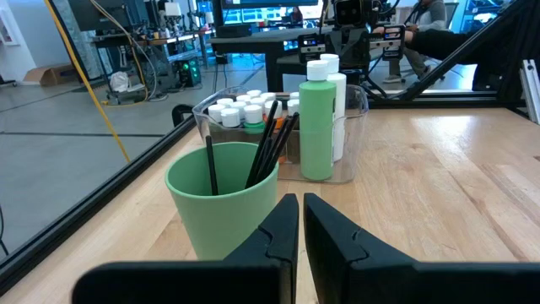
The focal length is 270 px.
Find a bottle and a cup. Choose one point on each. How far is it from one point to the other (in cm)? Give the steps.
Bottle: at (317, 89), depth ≈ 34.4 cm
Cup: at (222, 218), depth ≈ 18.7 cm
Gap across the image ≈ 15.6 cm
Depth gap = 34.4 − 18.7 = 15.7 cm
Distance = √(gap across the image² + depth gap²) = √(15.6² + 15.7²) = 22.1 cm
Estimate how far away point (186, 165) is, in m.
0.233
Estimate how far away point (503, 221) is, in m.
0.306
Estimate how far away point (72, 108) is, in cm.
394.2
